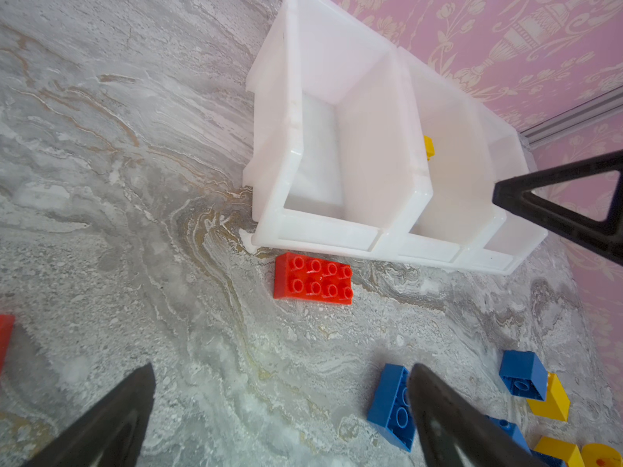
Input: Toward the brick at <312, 278>, how far does the bins at <367, 133> need to go in each camera direction: left/right, up/down, forward/back? Roughly is fine.
Output: left by 0.06 meters; down by 0.12 meters; back by 0.04 meters
Input: Is the brick less than 0.02 meters wide from edge to edge? Return a boolean.
Output: false
